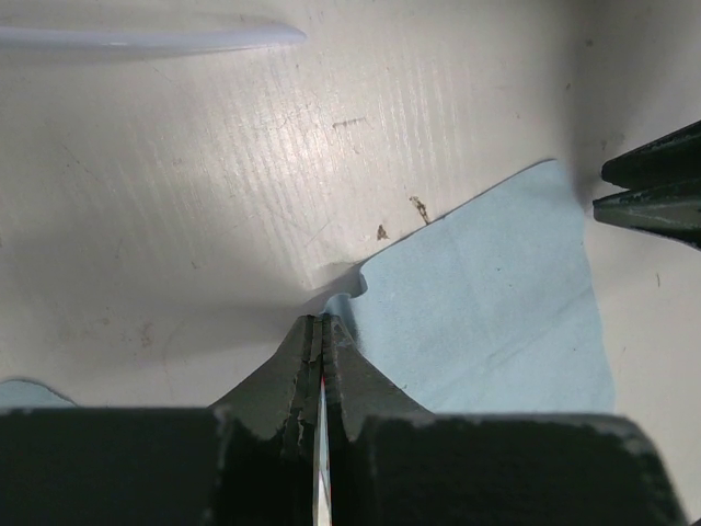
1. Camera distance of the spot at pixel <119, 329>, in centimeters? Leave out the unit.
13.0
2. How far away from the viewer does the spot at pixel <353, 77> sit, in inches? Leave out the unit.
5.5
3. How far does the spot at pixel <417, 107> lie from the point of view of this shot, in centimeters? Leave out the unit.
14.9
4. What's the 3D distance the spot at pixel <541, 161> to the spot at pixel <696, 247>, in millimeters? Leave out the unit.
59
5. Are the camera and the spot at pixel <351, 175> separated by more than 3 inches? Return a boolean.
true
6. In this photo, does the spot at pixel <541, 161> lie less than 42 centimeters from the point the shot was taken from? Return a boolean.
true
